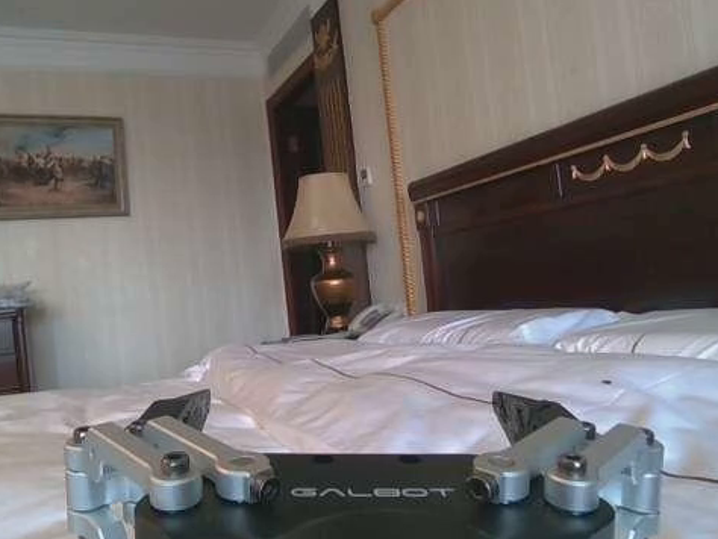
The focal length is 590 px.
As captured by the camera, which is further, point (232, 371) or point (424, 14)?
point (424, 14)

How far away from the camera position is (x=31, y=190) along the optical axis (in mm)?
3345

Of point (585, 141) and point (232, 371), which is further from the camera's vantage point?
point (585, 141)

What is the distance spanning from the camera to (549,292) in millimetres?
1811

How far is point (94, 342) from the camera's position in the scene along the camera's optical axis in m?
3.450

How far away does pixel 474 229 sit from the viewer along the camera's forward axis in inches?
82.49

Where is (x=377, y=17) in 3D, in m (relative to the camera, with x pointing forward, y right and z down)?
(2.614, 0.081, -1.115)

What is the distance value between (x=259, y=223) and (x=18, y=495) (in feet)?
11.035

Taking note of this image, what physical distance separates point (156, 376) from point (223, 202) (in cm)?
119.4

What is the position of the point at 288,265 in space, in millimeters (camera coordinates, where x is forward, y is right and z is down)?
(3963, -476, -25)

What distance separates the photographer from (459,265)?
218.8 centimetres

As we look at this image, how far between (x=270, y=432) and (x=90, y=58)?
346.5 cm

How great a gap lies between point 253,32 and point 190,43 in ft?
1.401

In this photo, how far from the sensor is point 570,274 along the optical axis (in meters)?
1.729

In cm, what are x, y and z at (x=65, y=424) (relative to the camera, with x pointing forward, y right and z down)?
(112.9, -57.6, 30.6)

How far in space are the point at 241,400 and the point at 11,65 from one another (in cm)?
325.0

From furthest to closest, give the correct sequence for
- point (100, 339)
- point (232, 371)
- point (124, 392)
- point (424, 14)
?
point (100, 339) → point (424, 14) → point (124, 392) → point (232, 371)

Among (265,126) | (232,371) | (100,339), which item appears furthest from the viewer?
(265,126)

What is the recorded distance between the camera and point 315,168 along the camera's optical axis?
393.5 centimetres

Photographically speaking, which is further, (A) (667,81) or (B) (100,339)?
(B) (100,339)

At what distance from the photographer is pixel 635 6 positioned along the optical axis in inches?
59.97

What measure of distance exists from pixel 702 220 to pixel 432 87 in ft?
4.025

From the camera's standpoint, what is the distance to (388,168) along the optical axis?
105.11 inches
